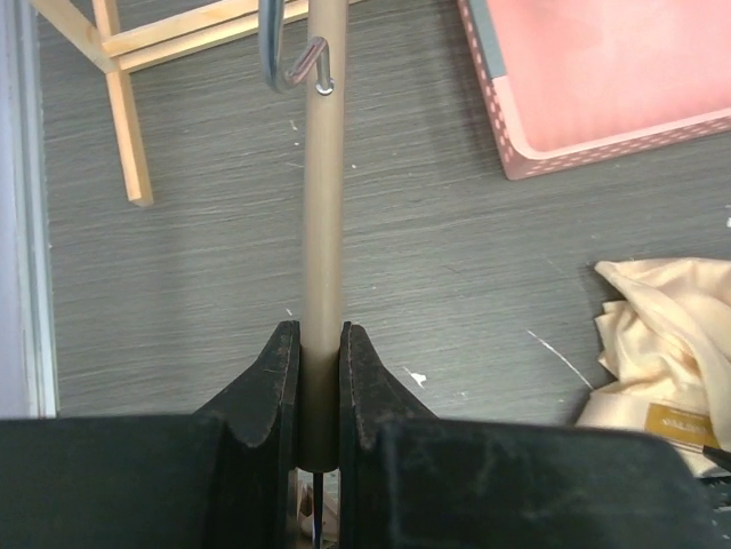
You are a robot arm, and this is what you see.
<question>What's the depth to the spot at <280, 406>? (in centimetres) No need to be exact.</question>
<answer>8</answer>
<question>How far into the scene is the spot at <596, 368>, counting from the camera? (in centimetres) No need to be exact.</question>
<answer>41</answer>
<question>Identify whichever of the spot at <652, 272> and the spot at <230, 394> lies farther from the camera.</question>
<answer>spot at <652, 272></answer>
